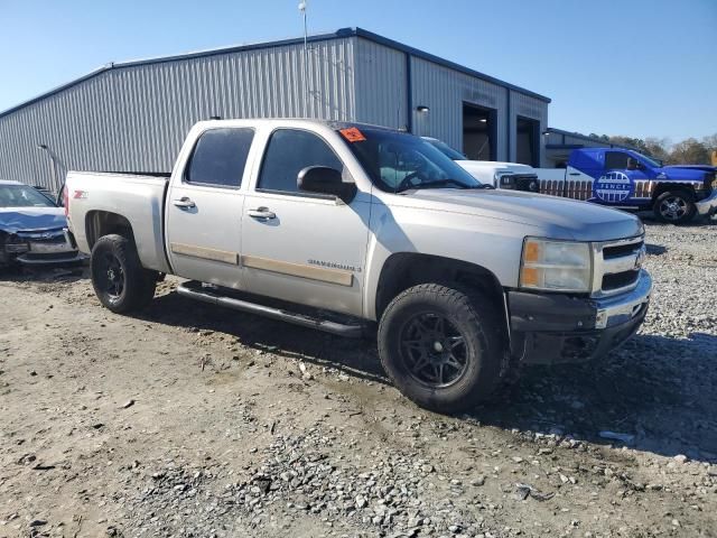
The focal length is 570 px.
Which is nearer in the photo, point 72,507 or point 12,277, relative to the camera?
point 72,507

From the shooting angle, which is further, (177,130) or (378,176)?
(177,130)

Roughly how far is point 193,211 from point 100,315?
6.94 feet

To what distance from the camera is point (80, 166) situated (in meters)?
23.2

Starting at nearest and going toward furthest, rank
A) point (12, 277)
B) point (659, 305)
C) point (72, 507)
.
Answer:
point (72, 507), point (659, 305), point (12, 277)

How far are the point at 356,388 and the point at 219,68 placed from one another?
15.9 meters

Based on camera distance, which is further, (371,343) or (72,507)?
(371,343)

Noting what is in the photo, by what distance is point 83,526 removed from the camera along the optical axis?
2.72 metres

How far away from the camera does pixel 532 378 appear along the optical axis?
4.42 meters

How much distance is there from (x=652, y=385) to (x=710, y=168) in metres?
13.2

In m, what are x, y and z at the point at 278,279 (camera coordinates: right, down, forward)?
(-0.65, 0.09, 4.65)

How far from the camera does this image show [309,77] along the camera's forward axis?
16000mm

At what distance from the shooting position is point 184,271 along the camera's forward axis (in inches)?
214

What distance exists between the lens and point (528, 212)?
3645 mm

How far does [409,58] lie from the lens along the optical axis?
1753 cm

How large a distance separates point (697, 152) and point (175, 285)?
63.4 m

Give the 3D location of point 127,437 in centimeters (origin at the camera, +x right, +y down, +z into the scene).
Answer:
(-145, 105, 359)

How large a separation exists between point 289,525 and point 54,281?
283 inches

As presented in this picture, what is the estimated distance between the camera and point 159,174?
21.4ft

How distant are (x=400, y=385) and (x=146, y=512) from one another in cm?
183

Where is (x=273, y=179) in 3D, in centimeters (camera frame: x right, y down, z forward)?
(-70, -73, 473)

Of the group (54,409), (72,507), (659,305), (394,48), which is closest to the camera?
(72,507)

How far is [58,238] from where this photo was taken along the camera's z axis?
29.8 feet
